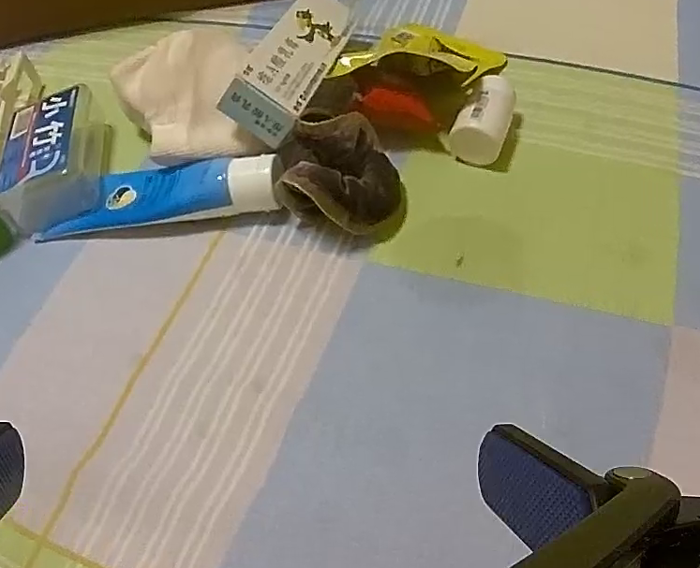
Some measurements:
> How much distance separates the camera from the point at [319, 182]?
31.0 cm
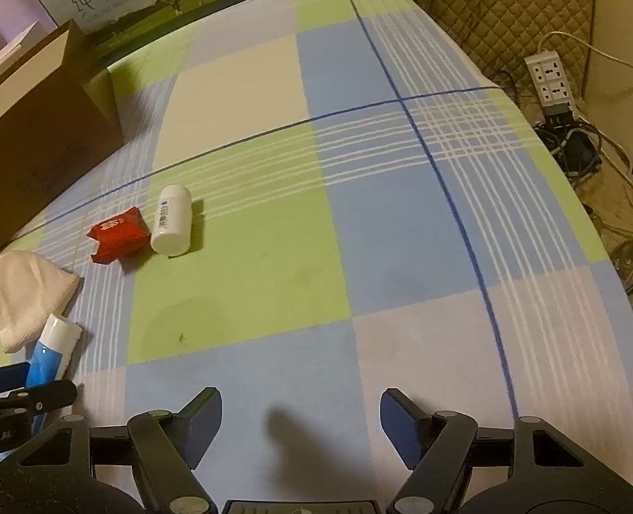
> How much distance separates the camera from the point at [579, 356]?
16.2 cm
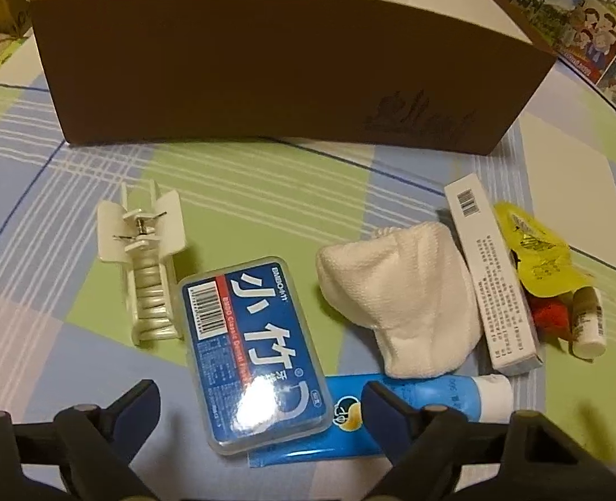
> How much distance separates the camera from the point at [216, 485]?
16.9 cm
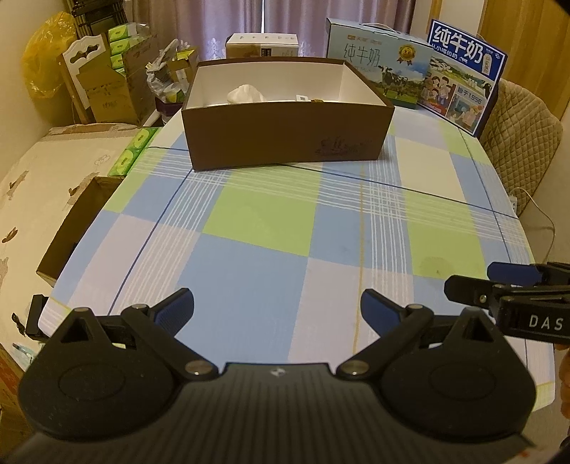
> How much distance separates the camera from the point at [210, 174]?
42.9 cm
